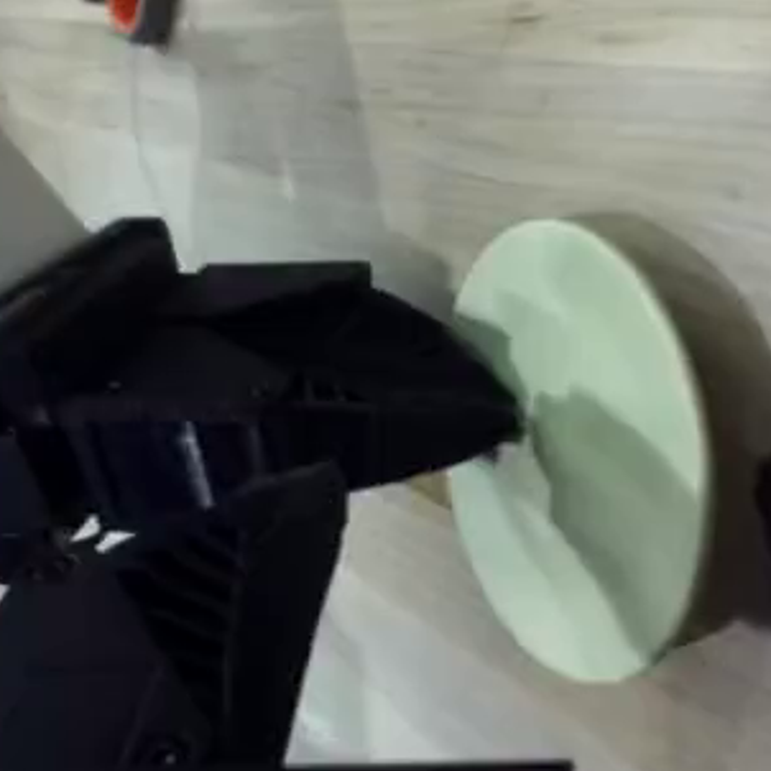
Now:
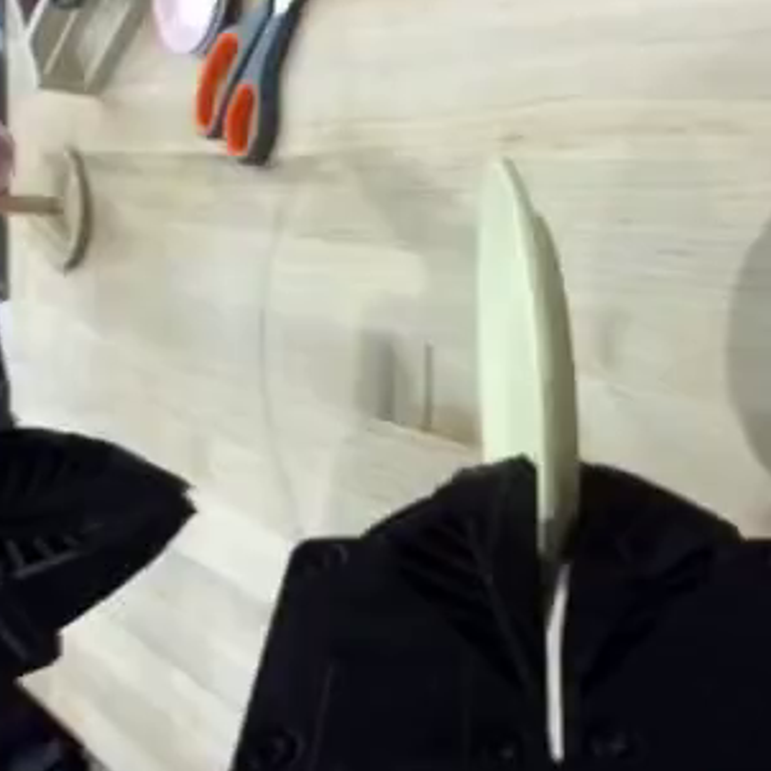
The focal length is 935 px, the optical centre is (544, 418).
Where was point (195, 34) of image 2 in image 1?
out of view
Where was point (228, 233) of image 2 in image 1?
[131, 143]
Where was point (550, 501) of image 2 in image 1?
moved
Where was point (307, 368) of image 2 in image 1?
hidden
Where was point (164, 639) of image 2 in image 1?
hidden
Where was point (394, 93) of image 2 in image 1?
out of view
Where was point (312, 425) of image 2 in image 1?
hidden
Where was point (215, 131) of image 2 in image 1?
out of view
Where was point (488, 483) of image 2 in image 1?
on the gripper
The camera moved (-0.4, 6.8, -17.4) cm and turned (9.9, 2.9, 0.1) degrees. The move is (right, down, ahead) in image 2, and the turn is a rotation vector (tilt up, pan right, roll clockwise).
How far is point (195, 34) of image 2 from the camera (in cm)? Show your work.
Match in image 1: out of view, so can't triangulate
Estimated depth ≈ 58.3 cm
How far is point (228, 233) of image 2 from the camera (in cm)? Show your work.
Match in image 1: (131, 143)
Lens distortion: small
With the camera's turn undone = (131, 143) rotated by (-9.9, -2.9, -0.1) degrees = (88, 308)
Shift in x = 88 − 228 = -140 px
Pixels from centre = 88 − 544 = -456 px
Depth = (focal length × move right − pixels from centre × move ahead) / shift = (935 × (-0.4) − (-456) × (-17.4)) / (-140) = (-374 − 7934.4) / (-140) = -8308.4 / (-140) = 59.3 cm
